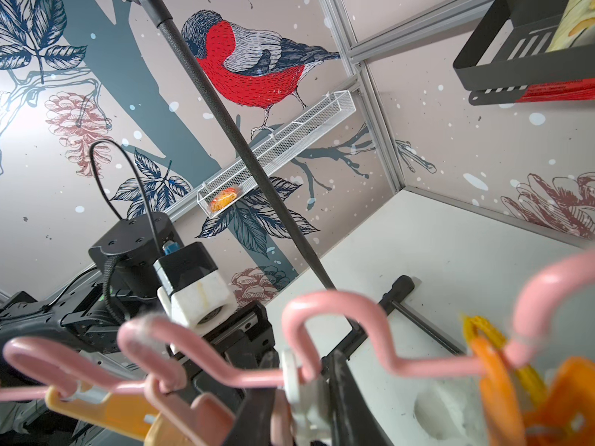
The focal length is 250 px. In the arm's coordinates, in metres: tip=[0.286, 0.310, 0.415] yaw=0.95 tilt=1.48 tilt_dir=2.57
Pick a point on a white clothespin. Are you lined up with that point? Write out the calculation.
White clothespin: pixel (308, 398)
Spot straight below the gripper: (302, 363)
Offset right in the picture ≈ 0.007 m
Offset up in the picture ≈ -0.016 m
Picture right, in the arm's axes = (cos(yaw), sin(yaw)) = (cos(0.95), sin(0.95)) = (0.582, 0.813)
Picture up, in the arm's axes = (-sin(yaw), cos(yaw)) = (-0.813, 0.582)
Move = offset right × picture right + offset up × picture up = 0.007 × (0.582, 0.813) + (-0.016) × (-0.813, 0.582) = (0.017, -0.004) m
Goal = tip + move = (0.286, 0.310) + (0.017, -0.004) = (0.303, 0.306) m
Length of the move = √(0.017² + (-0.004)²) = 0.017 m
Lined up (within 0.02 m)? 0.017 < 0.02, so yes
